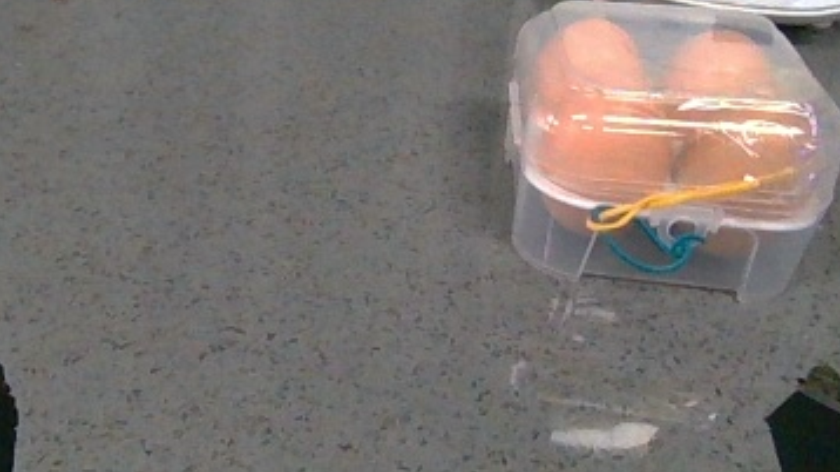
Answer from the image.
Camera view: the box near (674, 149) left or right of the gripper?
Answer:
right
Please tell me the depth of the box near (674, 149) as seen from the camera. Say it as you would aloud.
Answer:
thirty centimetres
